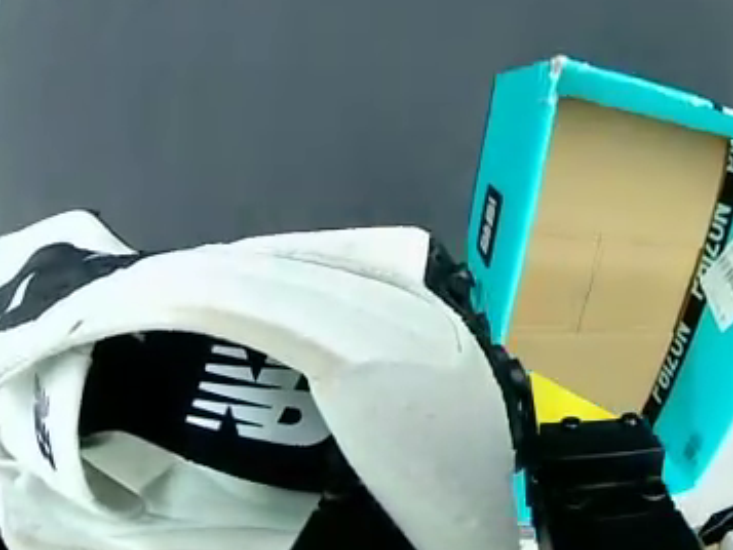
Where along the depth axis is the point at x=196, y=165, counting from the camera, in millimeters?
The depth is 397 millimeters.
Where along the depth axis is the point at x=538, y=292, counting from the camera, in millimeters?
The depth is 418 millimeters.
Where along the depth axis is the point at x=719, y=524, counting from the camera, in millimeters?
The depth is 1925 millimeters.
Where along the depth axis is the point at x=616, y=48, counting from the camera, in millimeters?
The depth is 319 millimeters.
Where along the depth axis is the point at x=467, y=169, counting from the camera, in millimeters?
The depth is 379 millimeters.
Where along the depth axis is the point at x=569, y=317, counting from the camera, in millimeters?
The depth is 428 millimeters.
